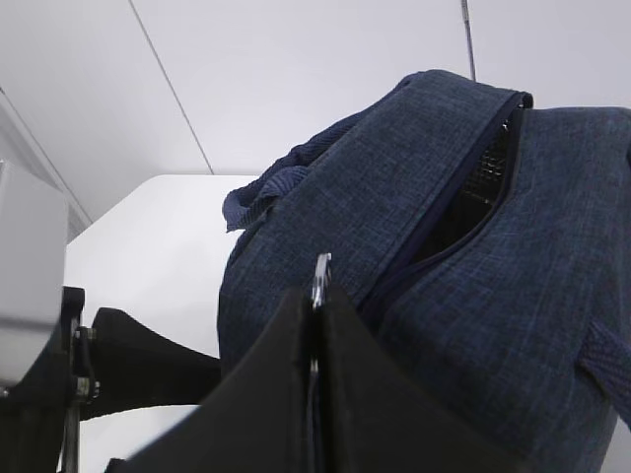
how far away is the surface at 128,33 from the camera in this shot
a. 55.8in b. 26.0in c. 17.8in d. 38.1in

b

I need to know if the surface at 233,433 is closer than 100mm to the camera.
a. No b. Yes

b

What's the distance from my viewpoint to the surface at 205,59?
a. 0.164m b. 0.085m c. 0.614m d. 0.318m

c

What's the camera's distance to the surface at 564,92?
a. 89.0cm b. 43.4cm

b

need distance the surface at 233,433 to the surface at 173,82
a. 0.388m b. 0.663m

b

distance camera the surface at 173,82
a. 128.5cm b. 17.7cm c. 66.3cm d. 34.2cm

c

